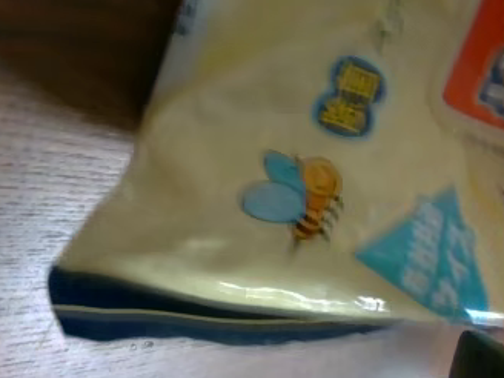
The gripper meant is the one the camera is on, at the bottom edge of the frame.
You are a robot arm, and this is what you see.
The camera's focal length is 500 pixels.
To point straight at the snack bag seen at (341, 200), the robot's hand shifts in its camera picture up.
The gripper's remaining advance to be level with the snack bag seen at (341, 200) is two centimetres.
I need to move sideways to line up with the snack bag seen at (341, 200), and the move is three centimetres right.
